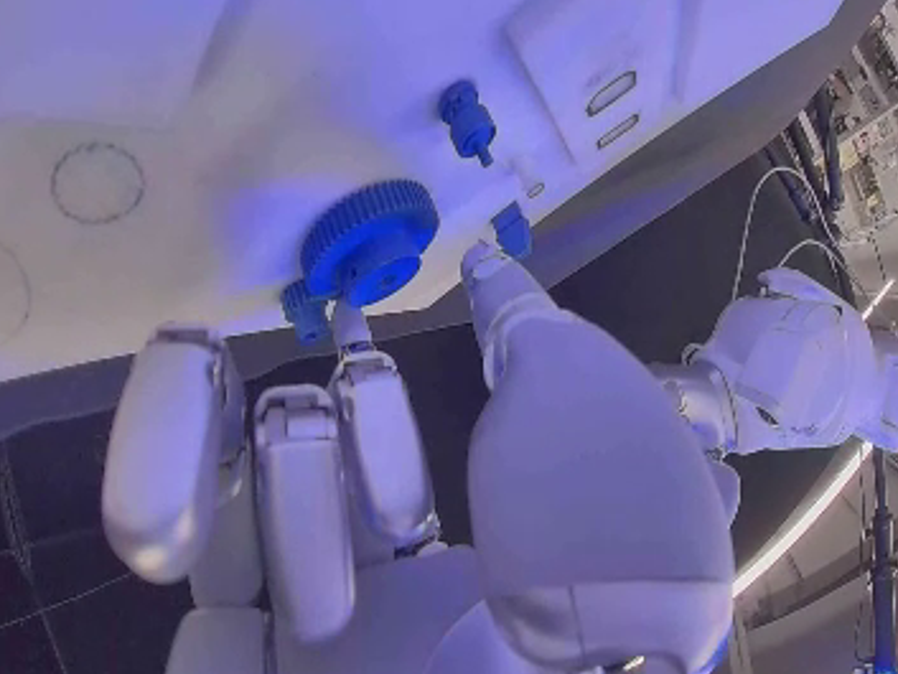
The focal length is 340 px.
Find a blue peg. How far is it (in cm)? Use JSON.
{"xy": [466, 123], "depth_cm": 9.6}
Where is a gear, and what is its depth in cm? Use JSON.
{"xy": [370, 237], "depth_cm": 12.5}
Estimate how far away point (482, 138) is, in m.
0.099
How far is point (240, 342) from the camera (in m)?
0.170
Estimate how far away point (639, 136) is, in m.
0.181
